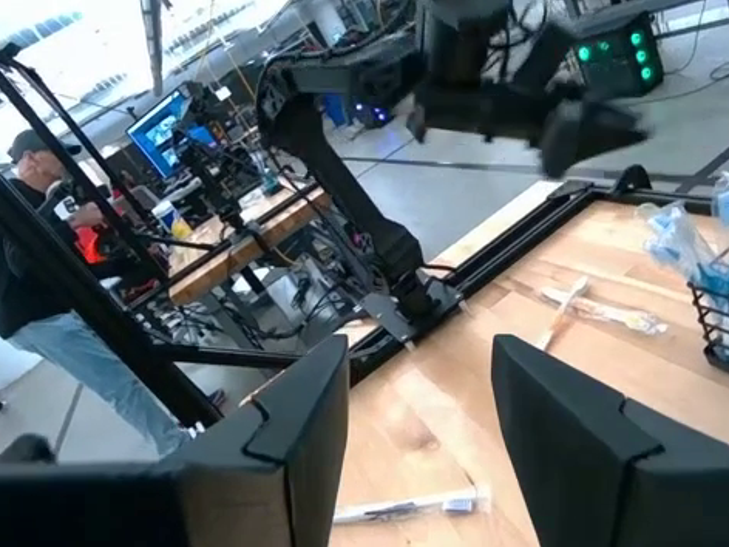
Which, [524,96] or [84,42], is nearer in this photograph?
[524,96]

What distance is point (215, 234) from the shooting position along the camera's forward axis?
2251mm

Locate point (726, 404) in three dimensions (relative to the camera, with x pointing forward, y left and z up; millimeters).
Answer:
(441, -329, -118)

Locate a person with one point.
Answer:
(42,291)

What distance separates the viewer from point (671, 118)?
2852 mm

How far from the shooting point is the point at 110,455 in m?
3.045

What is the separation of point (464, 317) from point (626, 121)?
410 millimetres

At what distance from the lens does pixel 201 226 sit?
252.5cm

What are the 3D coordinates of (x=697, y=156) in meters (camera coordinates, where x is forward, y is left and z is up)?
(2.376, -1.626, 0.569)

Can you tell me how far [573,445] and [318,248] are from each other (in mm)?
3097

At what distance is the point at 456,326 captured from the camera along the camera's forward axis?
764 millimetres

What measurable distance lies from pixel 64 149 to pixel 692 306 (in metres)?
1.966

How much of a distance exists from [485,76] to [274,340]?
2350 millimetres

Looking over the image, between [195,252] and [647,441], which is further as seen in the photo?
[195,252]

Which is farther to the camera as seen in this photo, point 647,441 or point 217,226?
point 217,226

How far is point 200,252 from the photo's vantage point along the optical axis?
85.43 inches

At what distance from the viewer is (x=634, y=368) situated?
1.733 feet

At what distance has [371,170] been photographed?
5.381m
